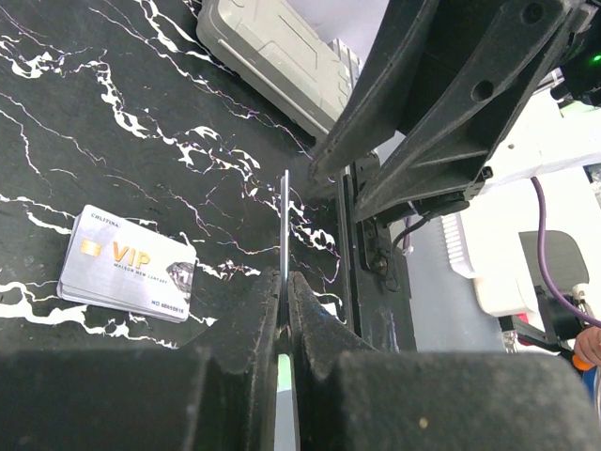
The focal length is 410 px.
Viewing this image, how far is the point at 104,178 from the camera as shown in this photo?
0.276m

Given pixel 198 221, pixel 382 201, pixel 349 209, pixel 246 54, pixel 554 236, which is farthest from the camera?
pixel 554 236

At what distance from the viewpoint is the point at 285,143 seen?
457 millimetres

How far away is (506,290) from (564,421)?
80.0cm

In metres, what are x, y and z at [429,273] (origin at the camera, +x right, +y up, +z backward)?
(0.203, -0.076, -0.644)

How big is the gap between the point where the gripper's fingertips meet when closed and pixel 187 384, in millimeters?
117

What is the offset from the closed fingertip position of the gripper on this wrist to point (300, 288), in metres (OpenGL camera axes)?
(0.007, 0.001, 0.031)

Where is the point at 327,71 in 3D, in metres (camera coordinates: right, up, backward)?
(0.032, 0.183, -0.486)

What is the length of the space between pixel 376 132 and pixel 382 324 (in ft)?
1.021

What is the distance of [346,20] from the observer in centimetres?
62.1

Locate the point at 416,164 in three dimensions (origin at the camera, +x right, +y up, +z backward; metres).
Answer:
(0.055, 0.029, -0.194)

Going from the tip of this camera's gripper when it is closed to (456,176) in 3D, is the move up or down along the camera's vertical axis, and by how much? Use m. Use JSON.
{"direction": "up", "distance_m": 0.046}

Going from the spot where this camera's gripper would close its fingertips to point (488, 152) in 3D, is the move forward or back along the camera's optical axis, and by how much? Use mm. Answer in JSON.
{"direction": "forward", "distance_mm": 63}

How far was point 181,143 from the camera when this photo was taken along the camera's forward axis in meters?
0.340

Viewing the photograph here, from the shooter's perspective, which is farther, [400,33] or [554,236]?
[554,236]

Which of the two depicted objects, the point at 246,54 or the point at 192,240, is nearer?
the point at 192,240

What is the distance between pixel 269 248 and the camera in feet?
1.252

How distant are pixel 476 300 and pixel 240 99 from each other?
0.596 m

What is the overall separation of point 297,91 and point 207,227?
0.193 metres

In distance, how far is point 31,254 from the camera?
0.225 m

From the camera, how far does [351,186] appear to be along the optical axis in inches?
21.00

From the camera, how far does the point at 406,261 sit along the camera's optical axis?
594 mm

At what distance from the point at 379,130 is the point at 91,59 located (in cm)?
22.2

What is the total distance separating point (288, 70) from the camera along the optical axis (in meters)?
0.422

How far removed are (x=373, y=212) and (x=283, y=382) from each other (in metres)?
0.183

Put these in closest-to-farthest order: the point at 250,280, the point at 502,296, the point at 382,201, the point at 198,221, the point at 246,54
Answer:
the point at 382,201, the point at 198,221, the point at 250,280, the point at 246,54, the point at 502,296

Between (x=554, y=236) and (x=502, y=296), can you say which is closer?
(x=502, y=296)
